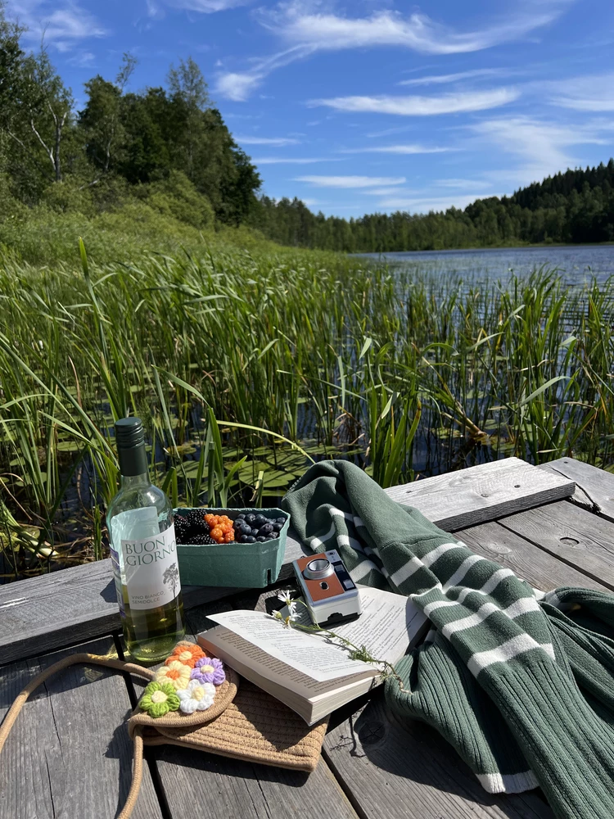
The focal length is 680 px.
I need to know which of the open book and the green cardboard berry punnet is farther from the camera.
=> green cardboard berry punnet
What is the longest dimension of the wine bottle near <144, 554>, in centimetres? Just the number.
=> 27.6
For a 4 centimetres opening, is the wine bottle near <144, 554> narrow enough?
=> no
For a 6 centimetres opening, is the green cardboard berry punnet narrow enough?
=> no
